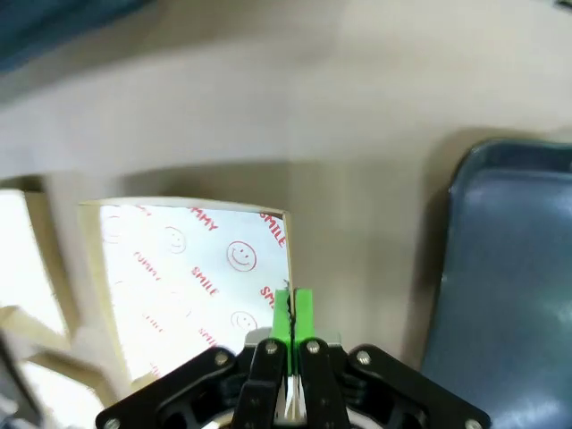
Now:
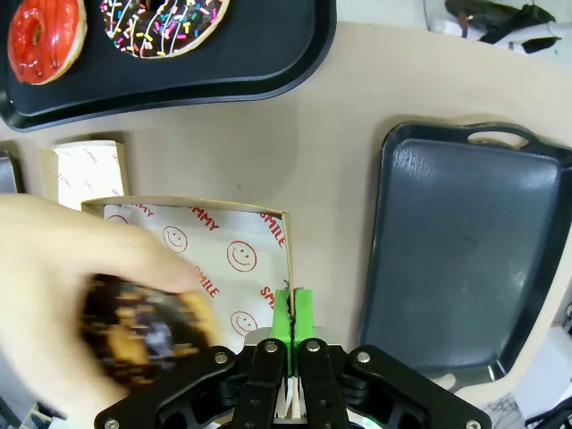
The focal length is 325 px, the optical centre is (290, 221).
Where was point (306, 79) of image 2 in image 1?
[304, 68]
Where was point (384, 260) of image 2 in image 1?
[440, 363]
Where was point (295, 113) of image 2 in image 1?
[287, 130]
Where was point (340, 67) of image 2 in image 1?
[365, 43]
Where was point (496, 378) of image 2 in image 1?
out of view
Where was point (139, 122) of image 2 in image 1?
[58, 159]
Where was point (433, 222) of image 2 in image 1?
[516, 301]
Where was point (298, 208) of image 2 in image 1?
hidden
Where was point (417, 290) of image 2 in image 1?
[482, 393]
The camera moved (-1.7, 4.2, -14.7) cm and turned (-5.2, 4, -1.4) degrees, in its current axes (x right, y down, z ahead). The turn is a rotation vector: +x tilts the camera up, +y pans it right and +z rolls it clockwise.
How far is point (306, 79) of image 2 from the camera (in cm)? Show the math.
In image 1: (304, 68)
Lens distortion: too large to triangulate
Depth by eye ≈ 30.5 cm
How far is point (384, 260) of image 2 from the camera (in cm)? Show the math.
In image 1: (440, 363)
Lens distortion: too large to triangulate
Depth by eye ≈ 37.1 cm
